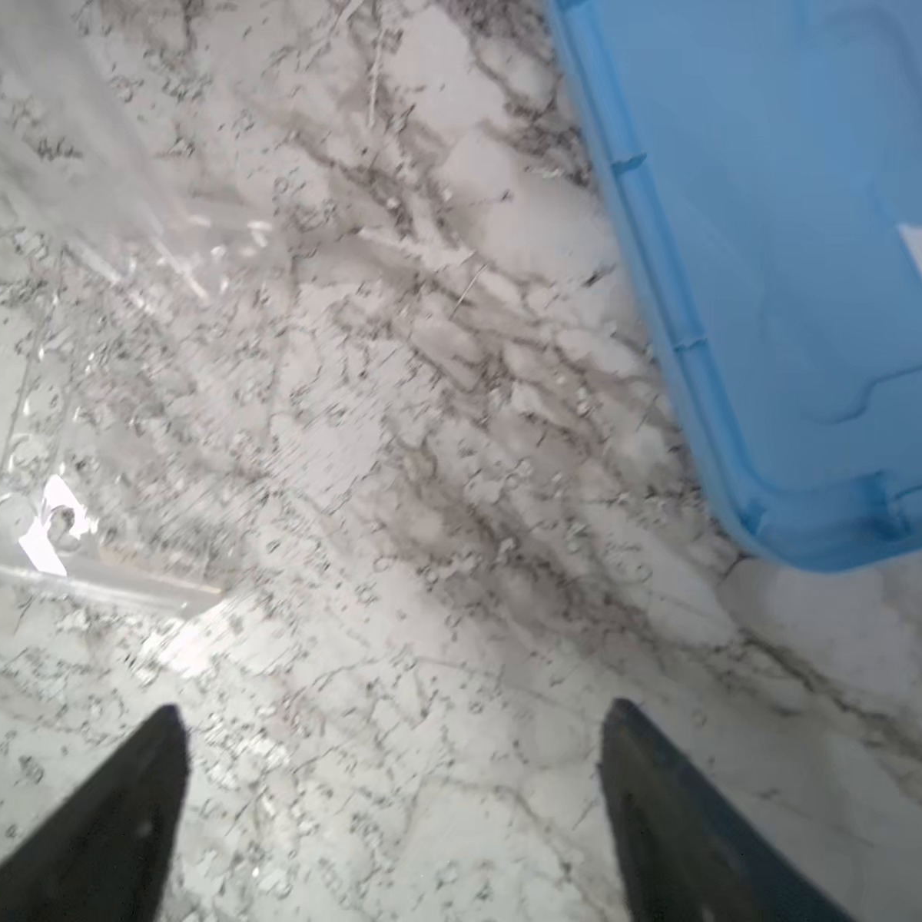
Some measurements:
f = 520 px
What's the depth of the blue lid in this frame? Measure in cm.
About 21.2 cm.
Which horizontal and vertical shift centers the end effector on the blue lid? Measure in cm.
Right: 20.3 cm, up: 8.6 cm.
